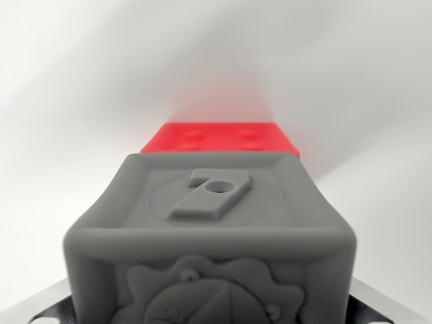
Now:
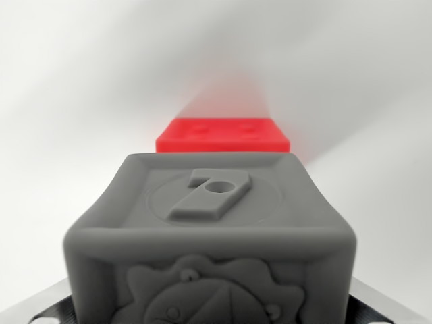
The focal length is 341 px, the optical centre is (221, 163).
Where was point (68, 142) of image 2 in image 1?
[47, 148]
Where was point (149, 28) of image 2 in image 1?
[139, 20]
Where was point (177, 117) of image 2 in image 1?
[169, 121]
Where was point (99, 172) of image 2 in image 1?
[82, 182]
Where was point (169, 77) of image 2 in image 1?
[161, 77]
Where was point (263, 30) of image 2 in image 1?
[268, 24]
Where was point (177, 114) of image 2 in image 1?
[170, 118]
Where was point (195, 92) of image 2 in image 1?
[190, 94]
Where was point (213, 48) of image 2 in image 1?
[211, 45]
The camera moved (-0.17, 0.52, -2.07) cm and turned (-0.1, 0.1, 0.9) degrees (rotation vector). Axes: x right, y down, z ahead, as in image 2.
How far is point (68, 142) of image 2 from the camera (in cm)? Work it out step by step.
In image 1: (47, 148)
Lens distortion: small
Corrected for the turn = (47, 148) rotated by (0.1, -0.1, -0.9) degrees = (46, 150)
Shift in x = 46 - 68 = -22 px
Pixels from centre = 46 - 221 = -175 px
Depth = (focal length * move right - pixels from centre * move ahead) / shift = (341 * (-0.17) - (-175) * (-2.07)) / (-22) = (-57.97 - 362.25) / (-22) = -420.22 / (-22) = 19.1 cm
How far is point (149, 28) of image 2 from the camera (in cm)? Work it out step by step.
In image 1: (139, 20)
Lens distortion: small
Corrected for the turn = (139, 20) rotated by (0.1, -0.1, -0.9) degrees = (136, 21)
Shift in x = 136 - 149 = -13 px
Pixels from centre = 136 - 221 = -85 px
Depth = (focal length * move right - pixels from centre * move ahead) / shift = (341 * (-0.17) - (-85) * (-2.07)) / (-13) = (-57.97 - 175.95) / (-13) = -233.92 / (-13) = 18.0 cm
